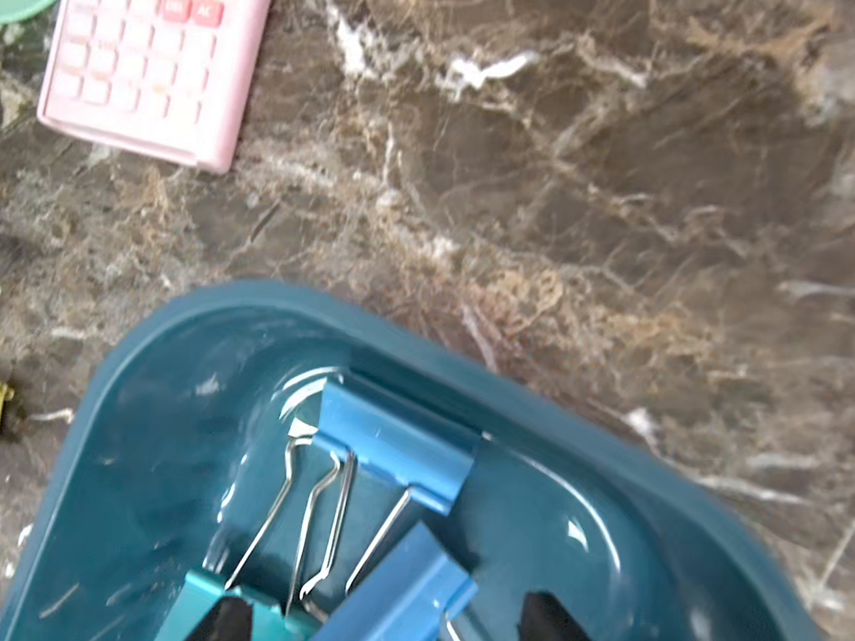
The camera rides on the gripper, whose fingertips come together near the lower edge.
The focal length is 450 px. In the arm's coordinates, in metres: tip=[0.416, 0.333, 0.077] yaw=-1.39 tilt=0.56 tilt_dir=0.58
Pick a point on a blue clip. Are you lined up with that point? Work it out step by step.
Blue clip: at (380, 630)
Where the gripper would land: (417, 543)
Gap right in the picture: about -0.009 m
Gap up in the picture: about -0.023 m
Picture right, in the arm's axes = (cos(yaw), sin(yaw)) = (cos(-1.39), sin(-1.39)) = (0.180, -0.984)
Picture up, in the arm's axes = (-sin(yaw), cos(yaw)) = (0.984, 0.180)
Move = gap right * picture right + gap up * picture up = -0.009 * (0.180, -0.984) + (-0.023) * (0.984, 0.180) = (-0.024, 0.005) m
Goal = tip + move = (0.416, 0.333) + (-0.024, 0.005) = (0.392, 0.338) m
Distance to move = sqrt((-0.024)^2 + 0.005^2) = 0.025 m
Lined up (within 0.02 m)? 0.025 >= 0.02, so no
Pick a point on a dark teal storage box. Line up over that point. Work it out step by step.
Dark teal storage box: at (576, 519)
Where the gripper would land: (417, 543)
Gap right in the picture: about 0.049 m
Gap up in the picture: about 0.008 m
Picture right, in the arm's axes = (cos(yaw), sin(yaw)) = (cos(-1.39), sin(-1.39)) = (0.180, -0.984)
Picture up, in the arm's axes = (-sin(yaw), cos(yaw)) = (0.984, 0.180)
Move = gap right * picture right + gap up * picture up = 0.049 * (0.180, -0.984) + 0.008 * (0.984, 0.180) = (0.017, -0.047) m
Goal = tip + move = (0.416, 0.333) + (0.017, -0.047) = (0.433, 0.286) m
Distance to move = sqrt(0.017^2 + (-0.047)^2) = 0.050 m
Already lined up (within 0.02 m)? 0.050 >= 0.02, so no
